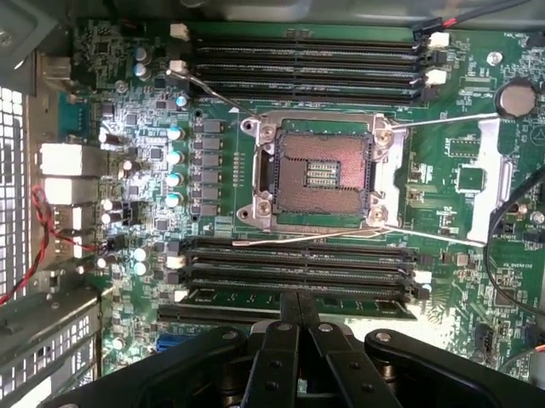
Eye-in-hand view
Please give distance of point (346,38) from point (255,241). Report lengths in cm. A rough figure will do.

13 cm

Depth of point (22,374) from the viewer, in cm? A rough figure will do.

16 cm

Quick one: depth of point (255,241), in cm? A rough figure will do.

19 cm

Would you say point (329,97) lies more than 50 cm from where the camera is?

No

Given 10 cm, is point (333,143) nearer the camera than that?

No

